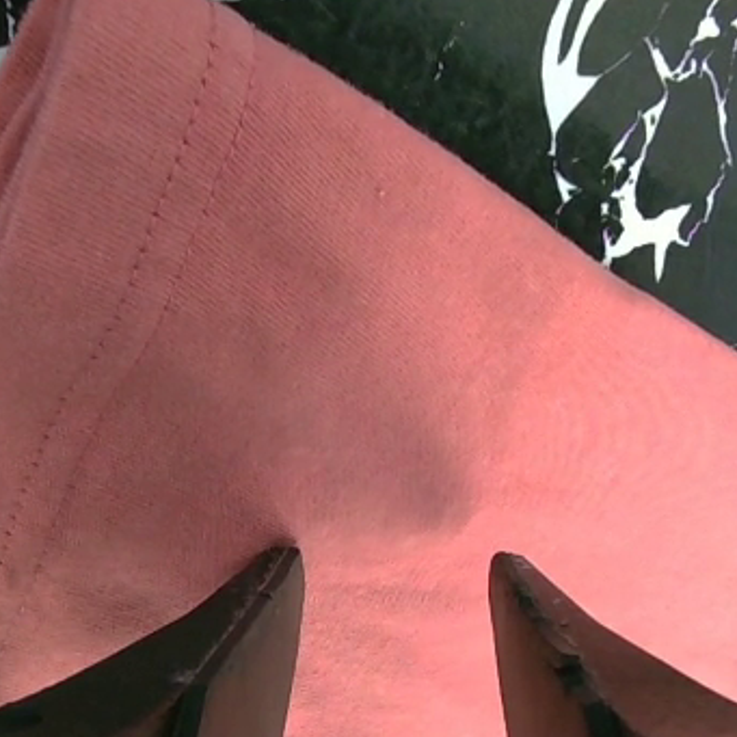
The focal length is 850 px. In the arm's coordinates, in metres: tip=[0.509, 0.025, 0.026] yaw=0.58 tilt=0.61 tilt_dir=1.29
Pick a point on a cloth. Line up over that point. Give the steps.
Cloth: pixel (210, 320)
Spot straight below the gripper: (374, 553)
Gap right in the image ≈ -0.026 m
Gap up in the image ≈ 0.048 m
Image right, in the arm's axes = (cos(yaw), sin(yaw)) = (cos(0.58), sin(0.58)) = (0.836, 0.548)
Image up, in the arm's axes = (-sin(yaw), cos(yaw)) = (-0.548, 0.836)
Move = gap right · image right + gap up · image up = -0.026 · (0.836, 0.548) + 0.048 · (-0.548, 0.836) = (-0.048, 0.026) m
Target = tip + move = (0.509, 0.025) + (-0.048, 0.026) = (0.461, 0.051) m
Distance to move = √((-0.048)² + 0.026²) = 0.055 m
Lined up before moving (within 0.02 m)? 0.055 ≥ 0.02, so no
